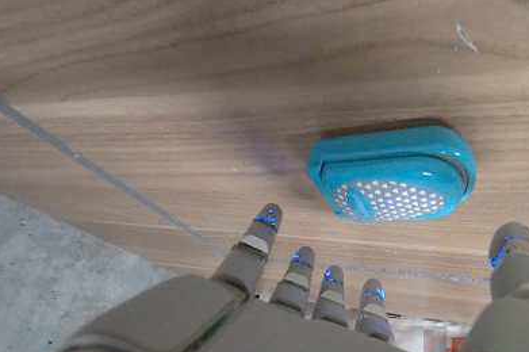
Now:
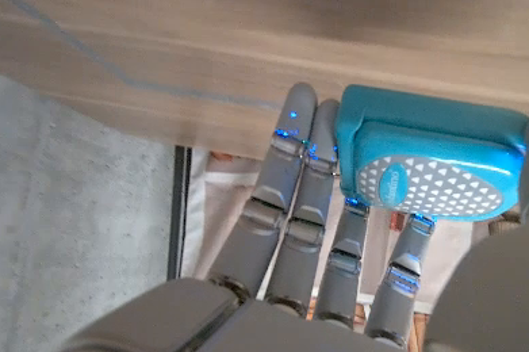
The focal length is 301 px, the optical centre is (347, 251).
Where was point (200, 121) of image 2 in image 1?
[274, 278]
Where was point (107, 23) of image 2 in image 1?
[227, 227]
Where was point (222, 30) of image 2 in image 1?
[309, 228]
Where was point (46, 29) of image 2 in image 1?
[184, 231]
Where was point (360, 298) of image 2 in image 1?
out of view
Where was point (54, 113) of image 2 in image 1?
[163, 277]
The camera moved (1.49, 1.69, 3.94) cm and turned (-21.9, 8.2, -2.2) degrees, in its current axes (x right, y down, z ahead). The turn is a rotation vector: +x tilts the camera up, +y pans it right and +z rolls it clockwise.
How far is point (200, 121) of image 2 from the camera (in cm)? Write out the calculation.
Same point in image 1: (274, 278)
Lens distortion: small, but non-square pixels can throw off triangulation
Estimated depth ≈ 41.1 cm
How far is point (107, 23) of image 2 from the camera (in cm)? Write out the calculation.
Same point in image 1: (227, 227)
Lens distortion: small, but non-square pixels can throw off triangulation
Estimated depth ≈ 22.9 cm
